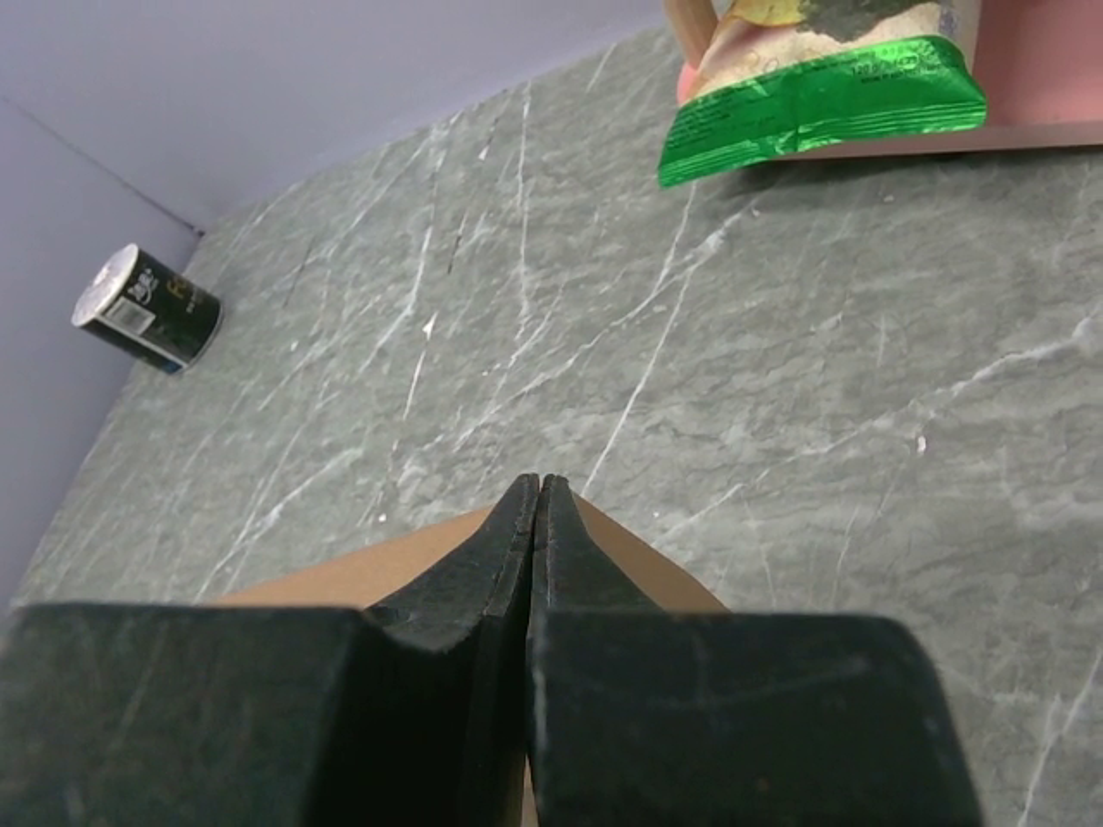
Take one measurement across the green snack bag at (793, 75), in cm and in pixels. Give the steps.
Actual size ≈ 13.9 cm
Endpoints: (690, 95), (975, 41)
Size in the image = √((975 - 690)² + (95 - 41)²) = 290 px
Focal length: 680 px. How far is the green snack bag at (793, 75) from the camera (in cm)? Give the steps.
Depth = focal length × actual size / size in the image = 680 × 13.9 / 290 = 32.6 cm
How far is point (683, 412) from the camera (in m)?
0.376
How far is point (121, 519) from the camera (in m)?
0.649
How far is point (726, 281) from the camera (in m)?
0.404
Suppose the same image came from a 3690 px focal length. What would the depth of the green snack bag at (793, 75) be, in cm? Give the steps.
Depth = focal length × actual size / size in the image = 3690 × 13.9 / 290 = 176.9 cm
